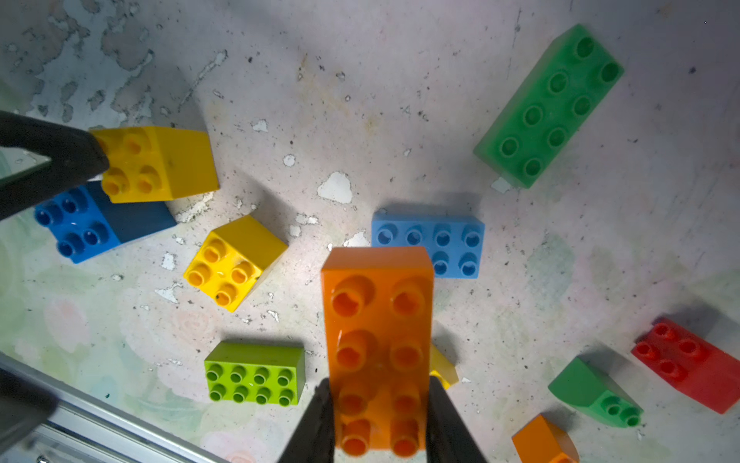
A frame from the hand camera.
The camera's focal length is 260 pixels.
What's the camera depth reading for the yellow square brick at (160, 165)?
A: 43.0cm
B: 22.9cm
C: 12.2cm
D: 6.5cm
C
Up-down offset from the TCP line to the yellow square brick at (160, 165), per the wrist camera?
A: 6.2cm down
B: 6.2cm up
B
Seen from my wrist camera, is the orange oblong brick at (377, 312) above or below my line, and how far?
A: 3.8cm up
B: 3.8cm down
A
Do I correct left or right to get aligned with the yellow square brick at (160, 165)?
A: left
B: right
A
